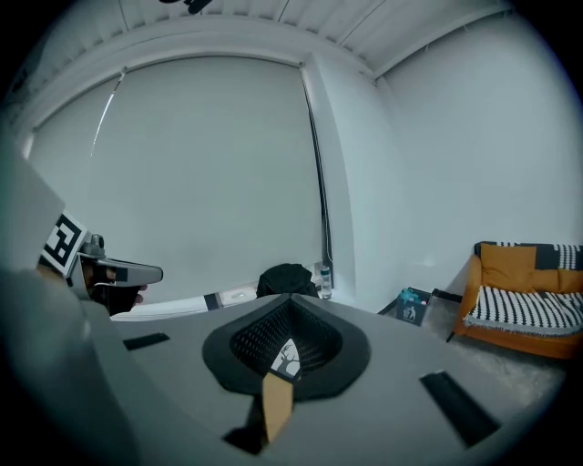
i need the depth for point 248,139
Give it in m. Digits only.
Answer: 0.780
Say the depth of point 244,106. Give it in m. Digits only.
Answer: 0.743
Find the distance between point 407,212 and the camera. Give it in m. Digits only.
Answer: 1.128
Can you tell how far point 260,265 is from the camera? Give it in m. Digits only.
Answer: 0.865
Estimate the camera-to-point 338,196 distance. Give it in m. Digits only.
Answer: 0.905
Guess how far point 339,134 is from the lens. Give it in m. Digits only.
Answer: 0.783
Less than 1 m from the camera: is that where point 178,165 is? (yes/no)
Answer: yes
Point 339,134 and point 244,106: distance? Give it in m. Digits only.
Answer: 0.687
